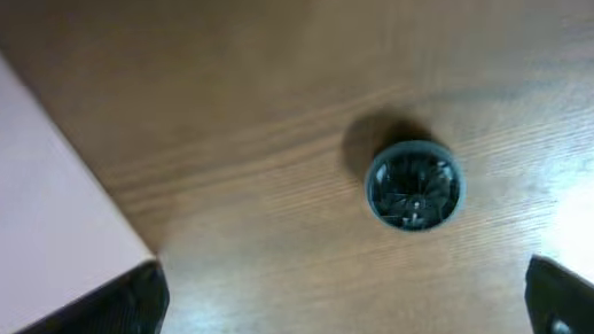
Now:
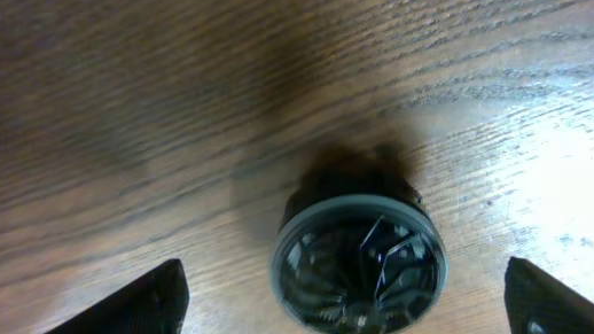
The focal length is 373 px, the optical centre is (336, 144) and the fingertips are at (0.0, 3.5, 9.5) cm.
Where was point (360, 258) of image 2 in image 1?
[417, 178]
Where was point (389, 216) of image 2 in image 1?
[434, 155]
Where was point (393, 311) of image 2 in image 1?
[432, 210]
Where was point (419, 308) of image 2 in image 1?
[447, 211]
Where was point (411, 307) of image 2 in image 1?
[442, 209]
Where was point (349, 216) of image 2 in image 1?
[412, 153]
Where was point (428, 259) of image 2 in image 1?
[454, 180]
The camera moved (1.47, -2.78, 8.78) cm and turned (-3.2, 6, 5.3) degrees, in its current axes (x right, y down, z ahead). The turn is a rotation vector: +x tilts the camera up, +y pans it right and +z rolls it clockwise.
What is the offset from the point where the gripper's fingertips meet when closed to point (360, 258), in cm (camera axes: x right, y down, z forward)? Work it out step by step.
Same point in image 1: (417, 178)
Lens distortion: small
Without the rotation = (417, 178) rotated by (3.2, -6, -5.3) degrees = (378, 151)
Shift in y = 151 − 258 = -107 px
Pixels from centre = 151 − 144 = 7 px
Depth = (focal length × move down − pixels from centre × move ahead) / shift = (373 × (-2.78) − 7 × 8.78) / (-107) = (-1036.94 − 61.46) / (-107) = -1098.4 / (-107) = 10.3 cm
Right of the camera = (x − centre x) × depth / focal length = (360 − 336) × 10.3 / 373 = 0.7 cm
Down from the camera = (y − centre y) × depth / focal length = (258 − 144) × 10.3 / 373 = 3.1 cm
Offset = (right, down, depth) − fingertips = (0.7, 3.1, 10.3) − (0.0, 3.5, 9.5) = (0.7, -0.4, 0.8) cm
Between the fingers? maybe
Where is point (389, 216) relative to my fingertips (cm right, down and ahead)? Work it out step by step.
Same point in image 1: (434, 155)
Lens distortion: small
Without the rotation = (434, 155) rotated by (3.2, -6, -5.3) degrees = (393, 127)
Shift in y = 127 − 216 = -89 px
Pixels from centre = 127 − 144 = -17 px
Depth = (focal length × move down − pixels from centre × move ahead) / shift = (373 × (-2.78) − (-17) × 8.78) / (-89) = (-1036.94 − (-149.26)) / (-89) = -887.68 / (-89) = 10.0 cm
Right of the camera = (x − centre x) × depth / focal length = (389 − 336) × 10.0 / 373 = 1.4 cm
Down from the camera = (y − centre y) × depth / focal length = (216 − 144) × 10.0 / 373 = 1.9 cm
Offset = (right, down, depth) − fingertips = (1.4, 1.9, 10.0) − (0.0, 3.5, 9.5) = (1.4, -1.6, 0.5) cm
Between the fingers? maybe
